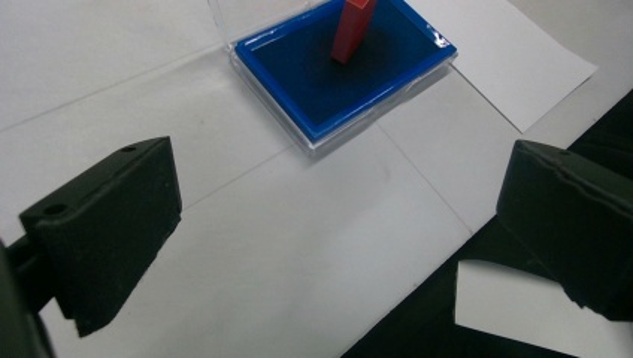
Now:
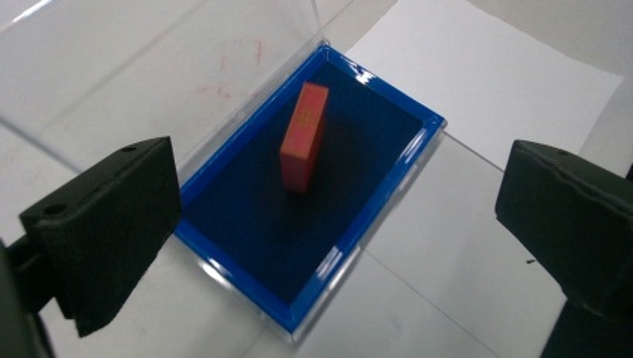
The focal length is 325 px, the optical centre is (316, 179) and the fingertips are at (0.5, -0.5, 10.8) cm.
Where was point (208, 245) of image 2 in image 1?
[266, 74]
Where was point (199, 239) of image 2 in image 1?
[261, 69]
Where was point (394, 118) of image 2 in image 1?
[419, 39]
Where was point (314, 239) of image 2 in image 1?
[343, 93]
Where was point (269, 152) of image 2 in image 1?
[325, 34]
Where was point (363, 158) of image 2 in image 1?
[390, 56]
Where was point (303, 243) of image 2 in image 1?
[335, 93]
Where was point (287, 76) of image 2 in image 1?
out of view
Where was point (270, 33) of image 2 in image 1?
out of view
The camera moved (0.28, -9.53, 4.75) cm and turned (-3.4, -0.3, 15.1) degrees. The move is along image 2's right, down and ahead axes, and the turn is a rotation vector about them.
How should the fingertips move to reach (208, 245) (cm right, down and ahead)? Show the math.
Same point in image 1: (266, 74)
Lens distortion: small
With the camera's turn undone = (266, 74) rotated by (3.4, 0.3, -15.1) degrees = (238, 70)
Shift in y = 70 - 245 = -175 px
Pixels from centre = 70 - 179 = -109 px
Depth = (focal length * move down - pixels from centre * move ahead) / shift = (325 * (-9.53) - (-109) * 4.75) / (-175) = (-3097.25 - (-517.75)) / (-175) = -2579.5 / (-175) = 14.7 cm
Right of the camera = (x - centre x) * depth / focal length = (208 - 316) * 14.7 / 325 = -4.9 cm
Down from the camera = (y - centre y) * depth / focal length = (245 - 179) * 14.7 / 325 = 3.0 cm
From the fingertips = (right, down, depth) - fingertips = (-4.9, 3.0, 14.7) - (0.5, -0.5, 10.8) = (-5.4, 3.5, 3.9) cm
Between the fingers? no
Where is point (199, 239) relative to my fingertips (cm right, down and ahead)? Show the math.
Same point in image 1: (261, 69)
Lens distortion: small
With the camera's turn undone = (261, 69) rotated by (3.4, 0.3, -15.1) degrees = (232, 66)
Shift in y = 66 - 239 = -173 px
Pixels from centre = 66 - 179 = -113 px
Depth = (focal length * move down - pixels from centre * move ahead) / shift = (325 * (-9.53) - (-113) * 4.75) / (-173) = (-3097.25 - (-536.75)) / (-173) = -2560.5 / (-173) = 14.8 cm
Right of the camera = (x - centre x) * depth / focal length = (199 - 316) * 14.8 / 325 = -5.3 cm
Down from the camera = (y - centre y) * depth / focal length = (239 - 179) * 14.8 / 325 = 2.7 cm
From the fingertips = (right, down, depth) - fingertips = (-5.3, 2.7, 14.8) - (0.5, -0.5, 10.8) = (-5.8, 3.2, 4.0) cm
Between the fingers? no
